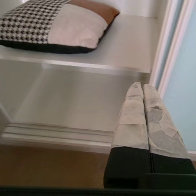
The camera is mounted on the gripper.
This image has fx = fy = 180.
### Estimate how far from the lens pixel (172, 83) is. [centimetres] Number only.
56.5

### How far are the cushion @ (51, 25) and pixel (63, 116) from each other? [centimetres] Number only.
58.9

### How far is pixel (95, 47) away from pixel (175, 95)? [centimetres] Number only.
33.1

